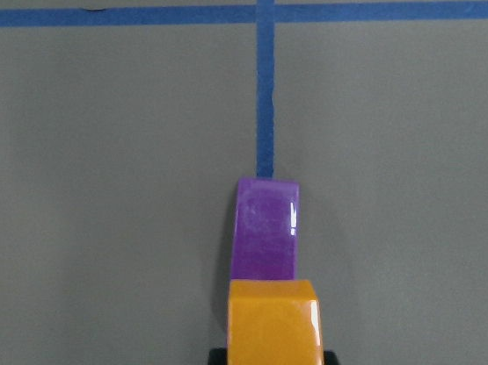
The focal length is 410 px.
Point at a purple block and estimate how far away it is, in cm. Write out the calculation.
Pixel: (265, 246)
Endpoints: (235, 228), (297, 230)
Apparent size = √((297 - 235)² + (230 - 228)²) = 62 px
Actual size ≈ 3.0 cm
Distance = focal length · actual size / apparent size = 410 · 3.0 / 62 = 19.8 cm
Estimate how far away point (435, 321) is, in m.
0.225
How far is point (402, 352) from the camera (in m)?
0.226
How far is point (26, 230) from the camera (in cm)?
23.5
